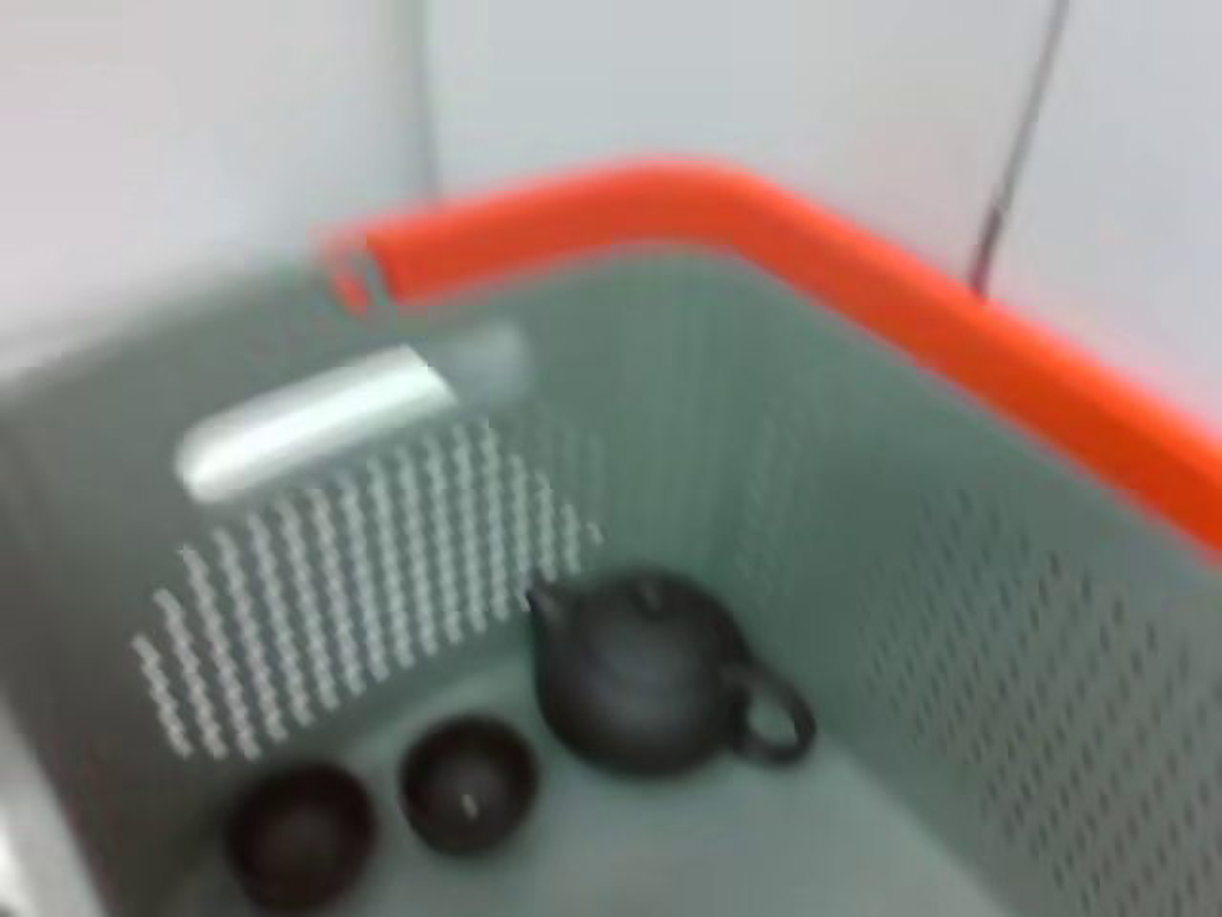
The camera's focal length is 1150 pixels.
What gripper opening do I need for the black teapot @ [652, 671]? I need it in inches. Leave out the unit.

3.3

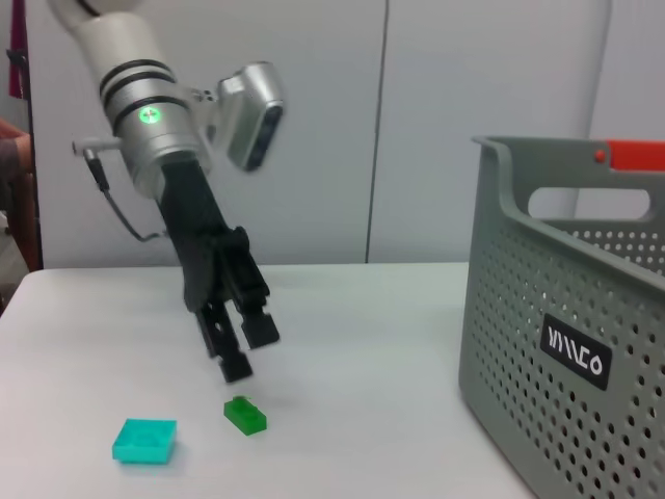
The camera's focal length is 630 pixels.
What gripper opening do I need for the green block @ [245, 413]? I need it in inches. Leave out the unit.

0.8

